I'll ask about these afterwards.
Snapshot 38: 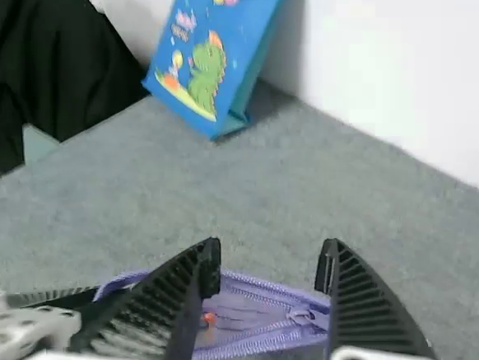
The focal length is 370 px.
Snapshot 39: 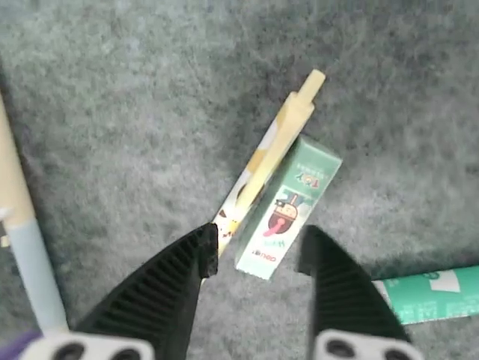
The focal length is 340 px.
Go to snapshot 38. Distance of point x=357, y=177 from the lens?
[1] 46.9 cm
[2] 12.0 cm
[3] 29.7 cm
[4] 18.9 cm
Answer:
1
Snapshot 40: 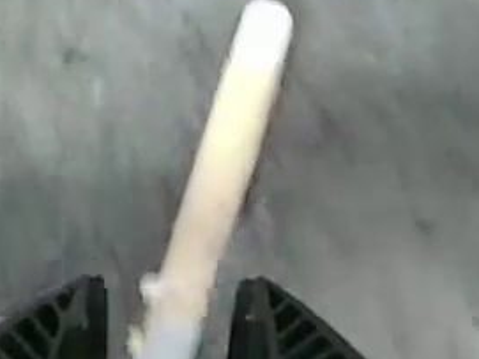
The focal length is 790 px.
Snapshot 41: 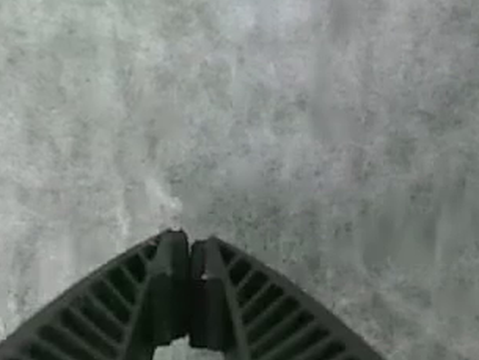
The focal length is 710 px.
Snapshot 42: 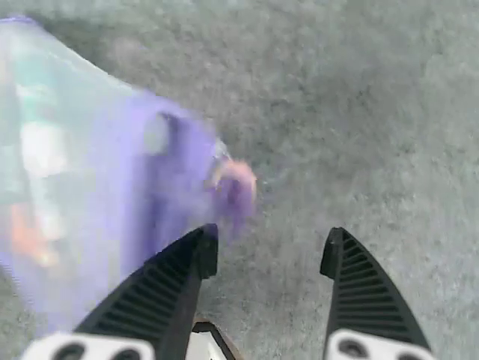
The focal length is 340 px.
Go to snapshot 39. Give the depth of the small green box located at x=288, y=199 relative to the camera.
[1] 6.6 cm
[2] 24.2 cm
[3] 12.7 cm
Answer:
3
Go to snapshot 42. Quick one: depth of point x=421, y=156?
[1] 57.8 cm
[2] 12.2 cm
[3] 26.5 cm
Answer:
3
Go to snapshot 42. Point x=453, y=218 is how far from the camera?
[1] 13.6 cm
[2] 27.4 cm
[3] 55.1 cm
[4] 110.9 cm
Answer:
2
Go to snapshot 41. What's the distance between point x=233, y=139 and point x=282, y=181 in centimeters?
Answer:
1.3 cm
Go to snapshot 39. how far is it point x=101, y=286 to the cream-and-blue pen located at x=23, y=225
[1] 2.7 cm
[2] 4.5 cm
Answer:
2
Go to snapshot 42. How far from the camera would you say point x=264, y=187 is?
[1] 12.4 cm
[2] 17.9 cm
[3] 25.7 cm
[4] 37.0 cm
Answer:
3
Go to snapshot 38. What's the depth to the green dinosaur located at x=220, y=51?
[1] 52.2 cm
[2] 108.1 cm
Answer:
1
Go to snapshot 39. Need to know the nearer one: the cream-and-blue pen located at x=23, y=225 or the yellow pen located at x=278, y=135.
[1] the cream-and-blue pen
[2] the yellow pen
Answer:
2
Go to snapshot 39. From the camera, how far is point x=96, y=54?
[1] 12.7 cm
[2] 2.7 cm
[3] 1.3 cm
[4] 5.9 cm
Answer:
1
